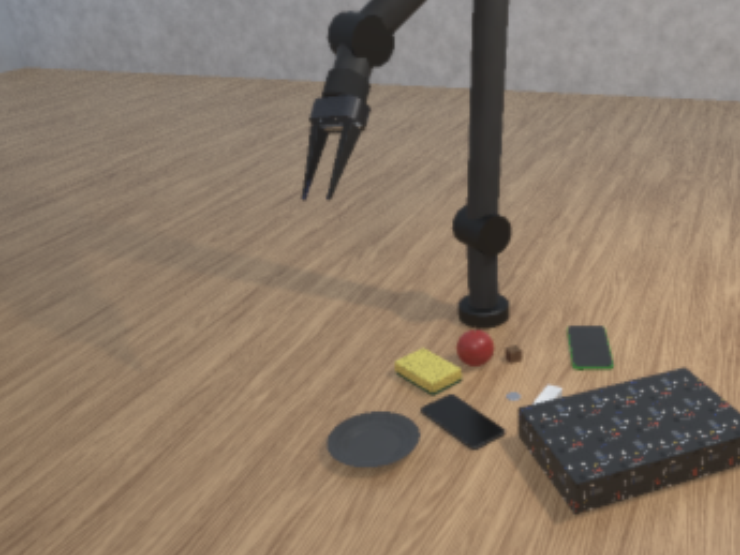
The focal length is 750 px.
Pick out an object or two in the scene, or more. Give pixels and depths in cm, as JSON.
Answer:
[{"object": "phone", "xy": [588, 348], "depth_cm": 131.3}, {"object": "plate", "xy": [374, 440], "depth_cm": 113.8}, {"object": "box", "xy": [635, 438], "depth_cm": 98.8}]

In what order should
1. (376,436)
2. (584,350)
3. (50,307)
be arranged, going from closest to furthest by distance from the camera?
(376,436) → (584,350) → (50,307)

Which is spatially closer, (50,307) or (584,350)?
(584,350)

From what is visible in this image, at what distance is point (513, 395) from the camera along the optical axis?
1211 mm

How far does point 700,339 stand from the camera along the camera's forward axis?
131.6 centimetres

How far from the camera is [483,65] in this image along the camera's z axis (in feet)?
4.151

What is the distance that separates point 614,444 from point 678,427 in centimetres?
10.5

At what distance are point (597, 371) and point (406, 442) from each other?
1.242 feet

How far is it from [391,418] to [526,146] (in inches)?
64.67

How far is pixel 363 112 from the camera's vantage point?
1.216m

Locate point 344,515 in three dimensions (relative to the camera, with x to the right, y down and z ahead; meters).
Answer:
(-0.036, 0.321, 0.998)

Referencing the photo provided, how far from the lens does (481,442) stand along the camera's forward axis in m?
1.095

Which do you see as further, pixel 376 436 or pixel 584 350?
pixel 584 350

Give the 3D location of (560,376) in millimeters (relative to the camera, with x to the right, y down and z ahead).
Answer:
(329, 169, 1253)

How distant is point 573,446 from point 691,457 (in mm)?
164

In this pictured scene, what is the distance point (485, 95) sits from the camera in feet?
4.203

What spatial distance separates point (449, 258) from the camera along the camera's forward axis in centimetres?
176.1

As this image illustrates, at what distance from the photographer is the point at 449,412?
46.31 inches
